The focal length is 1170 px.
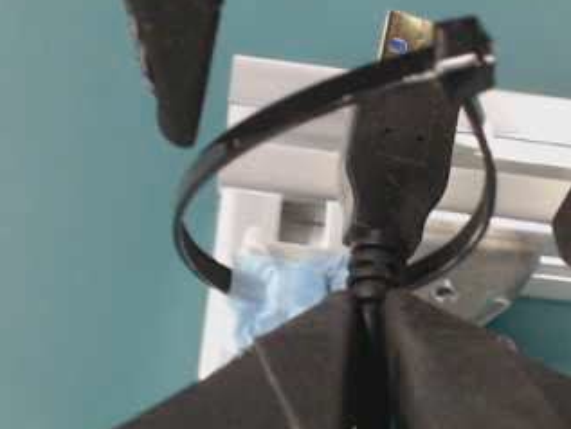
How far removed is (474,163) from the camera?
0.681 feet

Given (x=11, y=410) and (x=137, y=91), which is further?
(x=137, y=91)

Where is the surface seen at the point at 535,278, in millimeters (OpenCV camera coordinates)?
(47, 12, 218)

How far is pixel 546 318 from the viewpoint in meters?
0.227

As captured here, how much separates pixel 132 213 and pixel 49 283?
2.1cm

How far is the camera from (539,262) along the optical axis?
8.20 inches

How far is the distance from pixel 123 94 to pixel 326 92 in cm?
9.7

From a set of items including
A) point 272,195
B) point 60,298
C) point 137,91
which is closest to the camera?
point 272,195

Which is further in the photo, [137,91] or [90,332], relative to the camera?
[137,91]

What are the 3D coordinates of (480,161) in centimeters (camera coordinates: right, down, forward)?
(3.4, -0.9, 20.7)

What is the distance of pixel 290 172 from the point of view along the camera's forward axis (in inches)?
7.89

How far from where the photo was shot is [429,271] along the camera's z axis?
18.5cm

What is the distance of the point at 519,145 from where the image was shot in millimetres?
210

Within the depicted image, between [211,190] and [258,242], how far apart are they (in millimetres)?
44

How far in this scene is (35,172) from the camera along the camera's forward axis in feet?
0.761

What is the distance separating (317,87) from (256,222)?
0.168ft

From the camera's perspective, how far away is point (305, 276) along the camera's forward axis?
187 mm

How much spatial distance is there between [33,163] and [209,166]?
9.3cm

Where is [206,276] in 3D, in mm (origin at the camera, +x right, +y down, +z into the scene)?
(-12, 9, 178)

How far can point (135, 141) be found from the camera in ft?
0.778

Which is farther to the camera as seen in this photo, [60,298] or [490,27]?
[490,27]

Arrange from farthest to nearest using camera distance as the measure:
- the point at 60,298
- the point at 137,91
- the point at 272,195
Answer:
the point at 137,91 > the point at 60,298 > the point at 272,195
